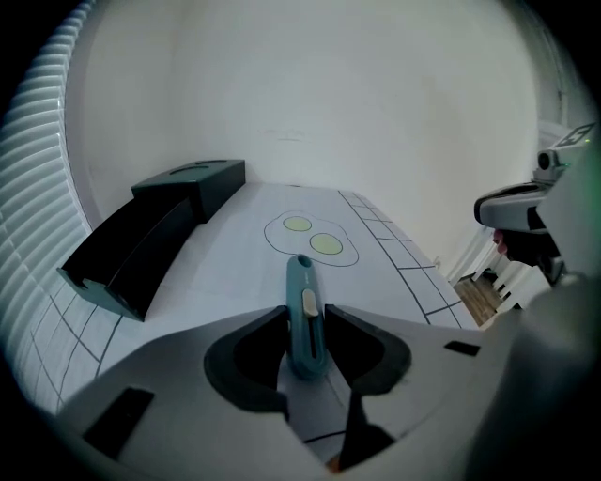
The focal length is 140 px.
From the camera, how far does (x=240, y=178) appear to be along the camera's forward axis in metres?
0.335

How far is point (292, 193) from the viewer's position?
0.342m

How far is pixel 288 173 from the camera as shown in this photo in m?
0.378

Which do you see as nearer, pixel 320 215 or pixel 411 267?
pixel 411 267

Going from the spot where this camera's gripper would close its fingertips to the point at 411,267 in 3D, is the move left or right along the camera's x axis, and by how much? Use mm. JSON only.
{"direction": "right", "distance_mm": 148}

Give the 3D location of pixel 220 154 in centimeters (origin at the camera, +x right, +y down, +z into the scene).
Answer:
(-22.5, -23.5, 32.6)

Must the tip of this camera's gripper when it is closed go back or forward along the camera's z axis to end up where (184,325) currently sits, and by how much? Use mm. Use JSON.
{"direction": "back", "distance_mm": 27}

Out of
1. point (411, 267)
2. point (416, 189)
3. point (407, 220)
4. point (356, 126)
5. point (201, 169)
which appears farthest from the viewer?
point (407, 220)

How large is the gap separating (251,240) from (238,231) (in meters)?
0.029

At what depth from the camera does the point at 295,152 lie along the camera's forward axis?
347mm

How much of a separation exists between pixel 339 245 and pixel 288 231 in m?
0.075

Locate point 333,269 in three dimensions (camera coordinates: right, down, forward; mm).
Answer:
(36, 34, 156)

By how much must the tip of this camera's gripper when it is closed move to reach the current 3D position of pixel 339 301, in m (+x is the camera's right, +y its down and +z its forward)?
(0.027, 0.004, 0.014)

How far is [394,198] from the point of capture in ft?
1.441

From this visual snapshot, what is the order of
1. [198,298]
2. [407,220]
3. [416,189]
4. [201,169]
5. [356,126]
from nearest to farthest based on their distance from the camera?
[198,298] → [201,169] → [356,126] → [416,189] → [407,220]

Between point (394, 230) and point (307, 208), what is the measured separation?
18.2cm

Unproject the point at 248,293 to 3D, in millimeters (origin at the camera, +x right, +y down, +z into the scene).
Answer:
(-48, 49, 118)

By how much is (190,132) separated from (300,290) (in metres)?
0.485

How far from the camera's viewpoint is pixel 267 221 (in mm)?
220

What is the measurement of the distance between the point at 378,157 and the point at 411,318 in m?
0.430

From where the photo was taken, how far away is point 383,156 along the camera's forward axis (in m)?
0.359

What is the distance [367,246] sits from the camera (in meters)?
0.199

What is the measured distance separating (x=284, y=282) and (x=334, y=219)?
164 mm

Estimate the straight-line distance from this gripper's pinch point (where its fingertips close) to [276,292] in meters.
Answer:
0.034

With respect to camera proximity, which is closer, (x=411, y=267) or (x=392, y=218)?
(x=411, y=267)

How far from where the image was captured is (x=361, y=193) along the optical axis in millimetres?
426

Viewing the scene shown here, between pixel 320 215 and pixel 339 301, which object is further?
pixel 320 215
